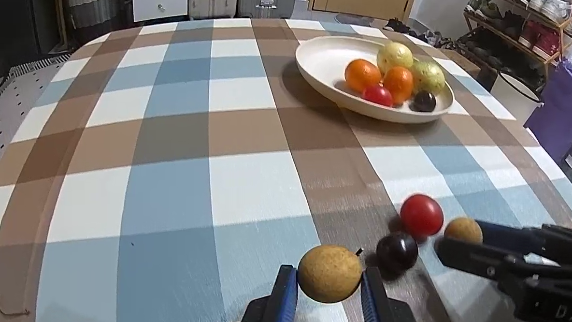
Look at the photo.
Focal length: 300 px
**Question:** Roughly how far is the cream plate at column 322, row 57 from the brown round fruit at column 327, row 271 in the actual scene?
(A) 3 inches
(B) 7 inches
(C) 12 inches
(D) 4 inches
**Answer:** C

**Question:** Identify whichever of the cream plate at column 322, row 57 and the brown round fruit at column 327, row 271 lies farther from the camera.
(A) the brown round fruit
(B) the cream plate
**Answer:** B

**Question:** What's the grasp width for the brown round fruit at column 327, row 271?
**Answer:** 1 inch

